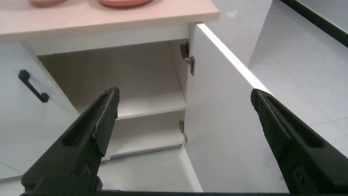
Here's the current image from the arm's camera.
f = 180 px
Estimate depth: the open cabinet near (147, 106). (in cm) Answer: 65.0
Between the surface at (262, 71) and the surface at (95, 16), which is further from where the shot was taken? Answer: surface at (262, 71)
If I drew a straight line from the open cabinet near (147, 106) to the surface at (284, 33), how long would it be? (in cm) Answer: 161.6
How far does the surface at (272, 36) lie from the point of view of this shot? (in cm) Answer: 159.0
